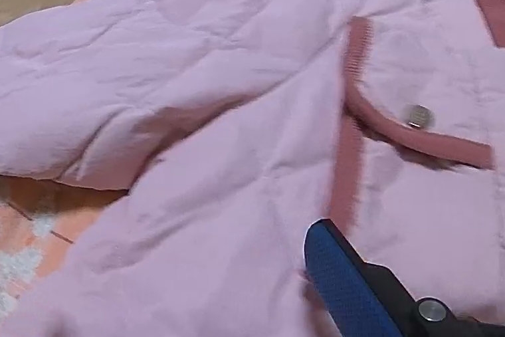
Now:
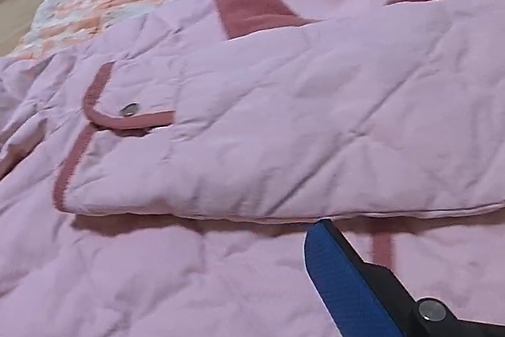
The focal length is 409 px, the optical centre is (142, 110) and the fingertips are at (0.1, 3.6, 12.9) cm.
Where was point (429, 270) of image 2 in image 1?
out of view
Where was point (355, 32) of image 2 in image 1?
out of view
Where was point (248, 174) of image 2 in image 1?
out of view
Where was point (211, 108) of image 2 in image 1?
out of view
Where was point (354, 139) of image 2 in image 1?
out of view
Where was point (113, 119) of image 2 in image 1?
[394, 126]
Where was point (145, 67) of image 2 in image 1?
[416, 45]
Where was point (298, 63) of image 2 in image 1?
out of view
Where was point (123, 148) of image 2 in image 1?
[415, 187]
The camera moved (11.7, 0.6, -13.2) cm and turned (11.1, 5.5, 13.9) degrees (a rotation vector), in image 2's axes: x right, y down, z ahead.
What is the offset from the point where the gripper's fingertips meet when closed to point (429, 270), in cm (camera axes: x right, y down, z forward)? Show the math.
Match in image 1: out of view, so can't triangulate
Depth by eye ≈ 15.6 cm
Right of the camera ≈ 14.4 cm
Down from the camera ≈ 8.0 cm
From the fingertips = (right, down, depth) − fingertips = (14.4, 8.0, 15.6) − (0.1, 3.6, 12.9) = (14.3, 4.4, 2.7) cm
Is that point where the fingertips would close? no
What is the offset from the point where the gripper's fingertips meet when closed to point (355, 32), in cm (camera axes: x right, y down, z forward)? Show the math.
Match in image 1: out of view, so can't triangulate
Depth by eye ≈ 25.3 cm
Right of the camera ≈ 14.8 cm
Down from the camera ≈ -5.4 cm
From the fingertips = (right, down, depth) − fingertips = (14.8, -5.4, 25.3) − (0.1, 3.6, 12.9) = (14.7, -9.0, 12.4) cm
Is that point where the fingertips would close? no
